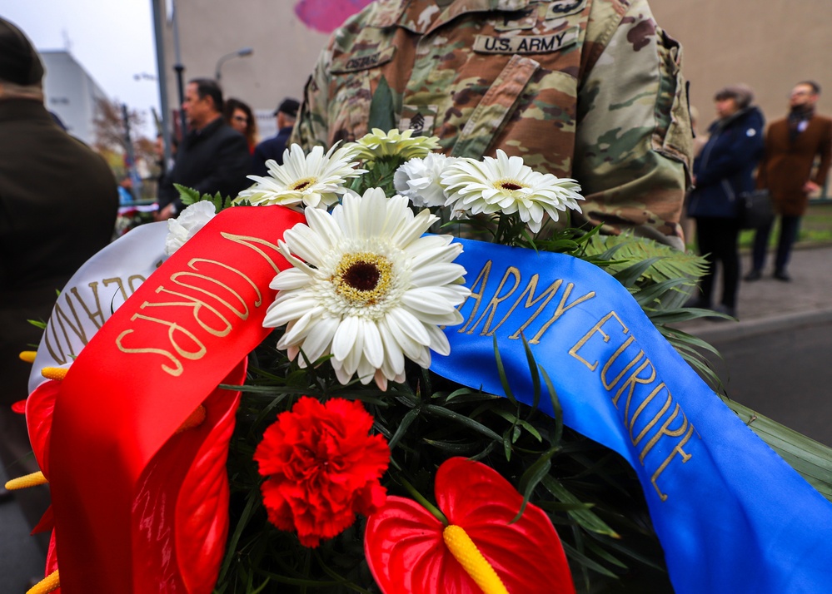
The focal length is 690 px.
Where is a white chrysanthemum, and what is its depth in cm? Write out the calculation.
Location: (366, 288)
Edges: (263, 323), (461, 249)
Size in the image = √((461 − 263)² + (323 − 249)²) = 211 px
True size ≈ 11.3 cm
Distance = focal length × true size / size in the image = 690 × 11.3 / 211 = 37.0 cm
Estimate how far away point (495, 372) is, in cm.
40.1
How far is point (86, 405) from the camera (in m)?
0.346
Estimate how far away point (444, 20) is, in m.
0.845
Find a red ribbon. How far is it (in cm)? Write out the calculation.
Location: (152, 386)
Edges: (62, 589), (249, 210)
Size in the image = √((249 − 62)² + (589 − 210)²) = 423 px
True size ≈ 21.6 cm
Distance = focal length × true size / size in the image = 690 × 21.6 / 423 = 35.2 cm
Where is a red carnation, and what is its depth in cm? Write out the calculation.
Location: (321, 467)
Edges: (301, 542), (341, 399)
Size in the image = √((341 − 301)² + (542 − 399)²) = 148 px
True size ≈ 7.1 cm
Distance = focal length × true size / size in the image = 690 × 7.1 / 148 = 33.1 cm
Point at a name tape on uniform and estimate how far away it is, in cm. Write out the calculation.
Location: (525, 42)
Edges: (474, 46), (577, 39)
Size in the image = √((577 − 474)² + (46 − 39)²) = 103 px
True size ≈ 11.8 cm
Distance = focal length × true size / size in the image = 690 × 11.8 / 103 = 79.0 cm
